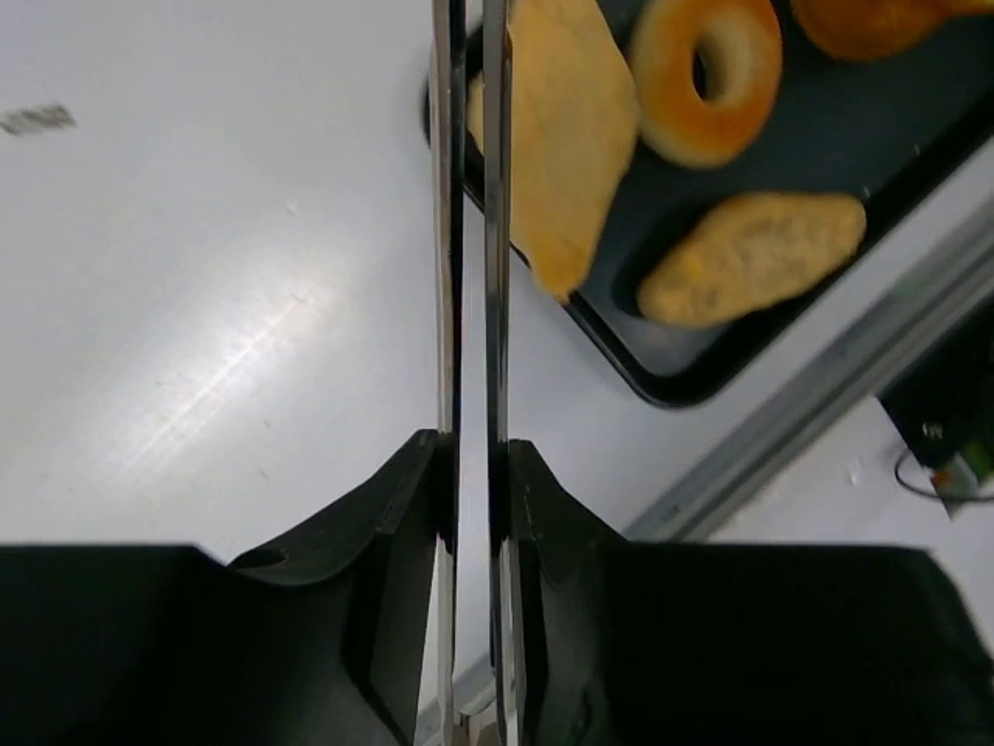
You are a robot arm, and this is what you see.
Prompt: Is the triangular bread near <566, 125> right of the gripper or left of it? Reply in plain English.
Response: Measured against the claw, the triangular bread near <566, 125> lies right.

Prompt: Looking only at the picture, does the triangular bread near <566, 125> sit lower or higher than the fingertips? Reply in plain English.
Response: In the picture, the triangular bread near <566, 125> appears higher than the fingertips.

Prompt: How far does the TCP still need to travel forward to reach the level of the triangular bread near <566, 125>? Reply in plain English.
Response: Ignoring sideways offset, the triangular bread near <566, 125> is ahead of the fingertips along the tool axis by 19.4 centimetres.

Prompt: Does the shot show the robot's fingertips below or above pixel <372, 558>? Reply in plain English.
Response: In the shot, the robot's fingertips are above pixel <372, 558>.

